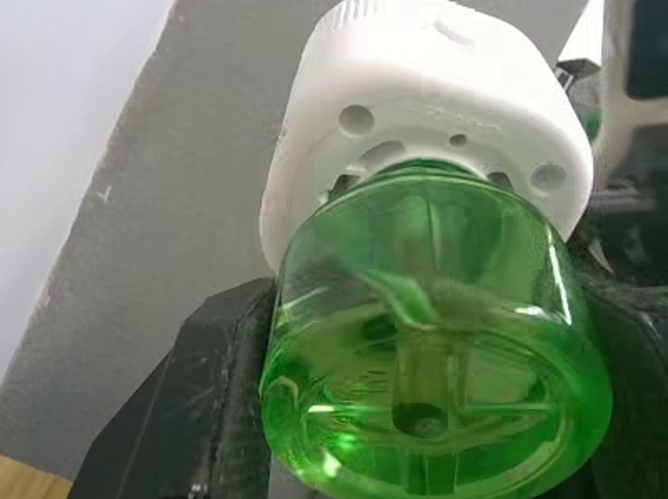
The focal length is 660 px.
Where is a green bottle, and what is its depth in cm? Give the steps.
Pixel: (437, 380)
Opposite edges: (262, 396), (579, 294)
Size in pixels = √((579 - 262)² + (396 - 294)²) = 333 px
Actual size ≈ 4.1 cm
Depth = focal length · actual size / size in pixels = 660 · 4.1 / 333 = 8.1 cm
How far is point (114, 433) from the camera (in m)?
0.07
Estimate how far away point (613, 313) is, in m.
0.08
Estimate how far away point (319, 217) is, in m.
0.09
